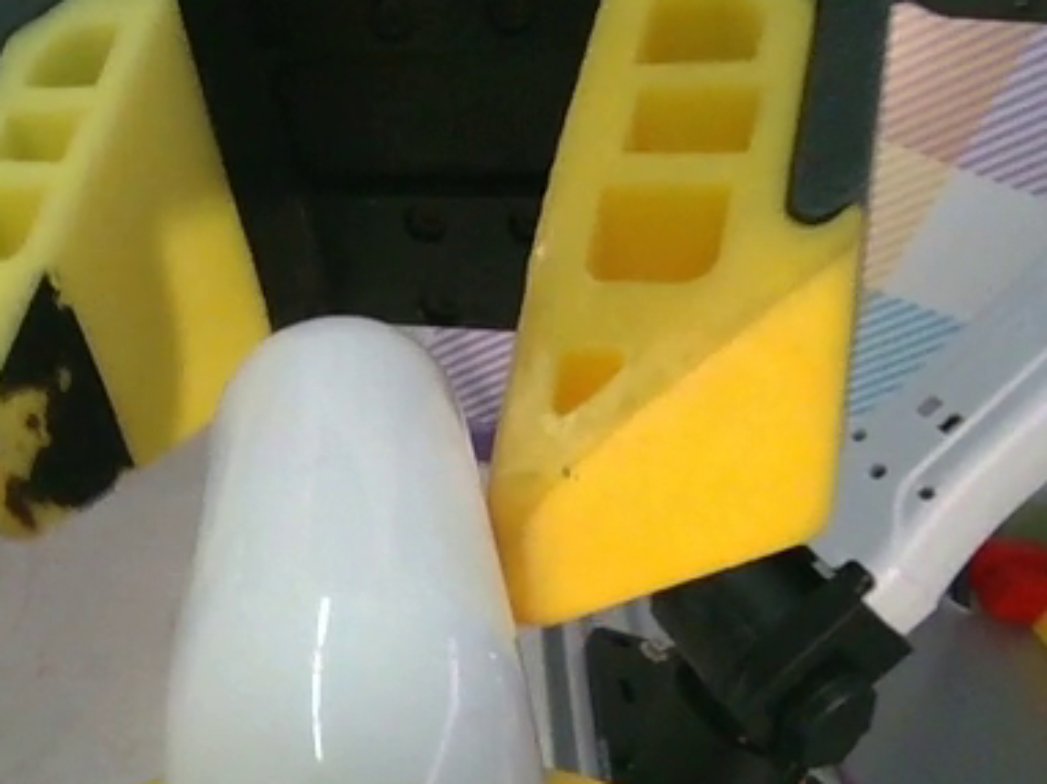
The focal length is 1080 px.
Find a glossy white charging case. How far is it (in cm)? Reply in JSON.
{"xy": [349, 675], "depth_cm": 5.3}
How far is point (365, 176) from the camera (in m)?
0.16
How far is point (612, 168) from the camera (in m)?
0.09
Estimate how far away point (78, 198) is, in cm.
10.9
